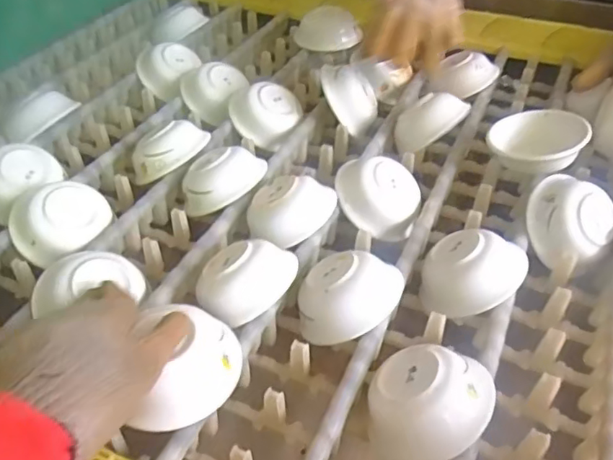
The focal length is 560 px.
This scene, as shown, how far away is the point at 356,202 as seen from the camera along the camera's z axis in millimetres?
634

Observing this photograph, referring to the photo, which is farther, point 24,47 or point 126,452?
point 24,47

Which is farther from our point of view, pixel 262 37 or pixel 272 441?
pixel 262 37

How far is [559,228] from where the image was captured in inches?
23.03

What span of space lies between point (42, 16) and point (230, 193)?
23.25 inches

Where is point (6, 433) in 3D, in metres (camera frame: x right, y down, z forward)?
(-0.163, 0.111, 0.307)

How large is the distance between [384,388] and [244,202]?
0.284 meters

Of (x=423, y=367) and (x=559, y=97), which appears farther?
(x=559, y=97)

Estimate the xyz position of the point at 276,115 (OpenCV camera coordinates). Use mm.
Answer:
(-41, -159, 779)

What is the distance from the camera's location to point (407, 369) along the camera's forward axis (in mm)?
469

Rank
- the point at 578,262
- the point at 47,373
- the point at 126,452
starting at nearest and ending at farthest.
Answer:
1. the point at 47,373
2. the point at 126,452
3. the point at 578,262

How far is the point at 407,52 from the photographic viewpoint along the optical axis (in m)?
0.713

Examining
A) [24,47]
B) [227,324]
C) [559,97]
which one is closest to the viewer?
[227,324]

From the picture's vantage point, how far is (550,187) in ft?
1.997

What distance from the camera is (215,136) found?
0.769 meters

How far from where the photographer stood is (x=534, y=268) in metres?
0.614

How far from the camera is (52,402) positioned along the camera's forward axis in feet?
1.080

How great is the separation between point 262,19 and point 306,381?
30.46 inches

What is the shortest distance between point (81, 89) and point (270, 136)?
329 mm

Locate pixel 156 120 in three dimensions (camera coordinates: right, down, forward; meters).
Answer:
(-0.214, -0.155, 0.801)

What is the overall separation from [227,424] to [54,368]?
19.0cm

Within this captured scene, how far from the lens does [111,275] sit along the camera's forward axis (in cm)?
54.0

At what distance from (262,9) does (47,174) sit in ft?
1.875
